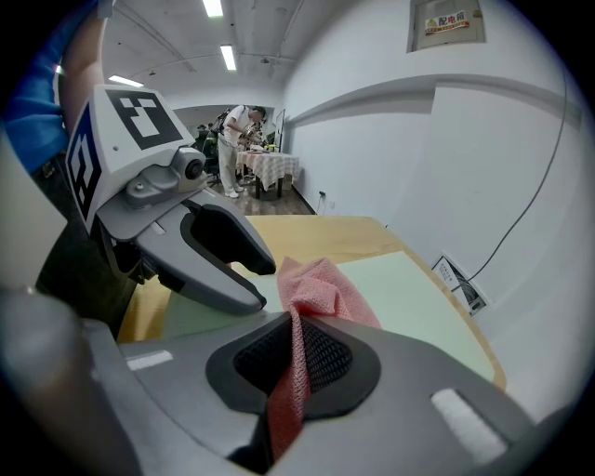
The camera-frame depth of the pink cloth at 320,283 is 120 millimeters.
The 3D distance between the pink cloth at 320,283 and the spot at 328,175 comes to 1679 millimeters.
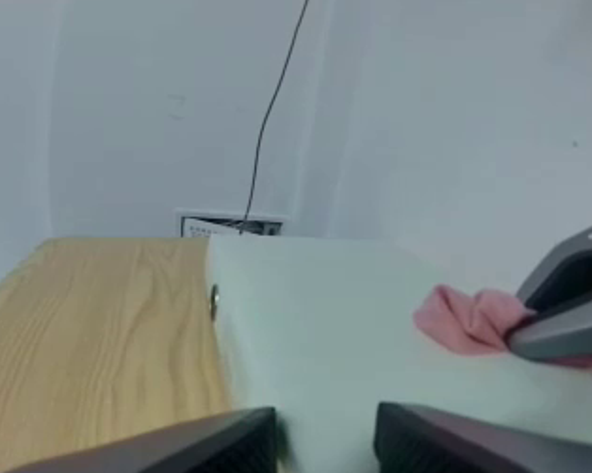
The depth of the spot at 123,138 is 643 millimeters.
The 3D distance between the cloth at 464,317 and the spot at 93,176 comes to 817 millimeters.
